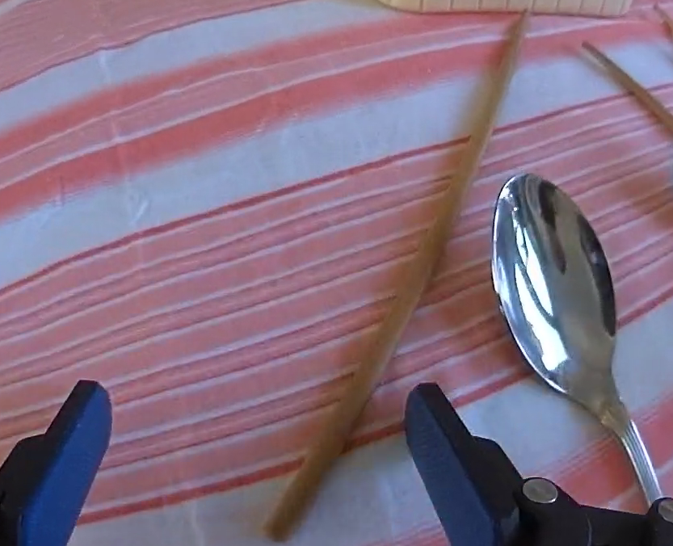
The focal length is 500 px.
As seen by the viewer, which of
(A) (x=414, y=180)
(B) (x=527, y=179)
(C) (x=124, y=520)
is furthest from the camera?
(A) (x=414, y=180)

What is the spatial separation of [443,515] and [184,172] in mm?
129

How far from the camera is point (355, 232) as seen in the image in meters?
0.149

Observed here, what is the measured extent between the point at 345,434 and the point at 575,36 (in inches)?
8.06

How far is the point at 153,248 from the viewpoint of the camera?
0.476 feet

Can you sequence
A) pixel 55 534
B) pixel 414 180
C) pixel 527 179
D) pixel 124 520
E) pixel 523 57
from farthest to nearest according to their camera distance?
pixel 523 57 → pixel 414 180 → pixel 527 179 → pixel 124 520 → pixel 55 534

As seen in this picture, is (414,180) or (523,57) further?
(523,57)

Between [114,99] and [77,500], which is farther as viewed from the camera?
[114,99]

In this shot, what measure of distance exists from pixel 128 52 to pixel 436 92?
0.435 feet

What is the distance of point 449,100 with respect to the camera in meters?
0.176

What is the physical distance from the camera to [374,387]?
0.128 meters

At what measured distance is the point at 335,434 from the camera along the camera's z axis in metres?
0.122

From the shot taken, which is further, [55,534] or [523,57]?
[523,57]

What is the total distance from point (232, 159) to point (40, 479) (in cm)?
11.9

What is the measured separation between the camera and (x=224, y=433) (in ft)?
0.396

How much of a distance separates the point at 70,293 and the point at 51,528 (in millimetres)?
86

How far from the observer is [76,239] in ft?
0.480

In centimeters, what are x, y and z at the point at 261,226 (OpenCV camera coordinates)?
(-2.3, -1.4, 14.9)

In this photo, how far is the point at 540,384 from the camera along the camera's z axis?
0.419ft

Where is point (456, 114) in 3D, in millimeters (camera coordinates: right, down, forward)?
(45, -57, 172)

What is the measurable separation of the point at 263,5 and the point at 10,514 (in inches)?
8.62

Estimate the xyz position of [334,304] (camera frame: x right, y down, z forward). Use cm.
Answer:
(-0.1, 0.9, 13.8)

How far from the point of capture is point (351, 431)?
0.401 ft
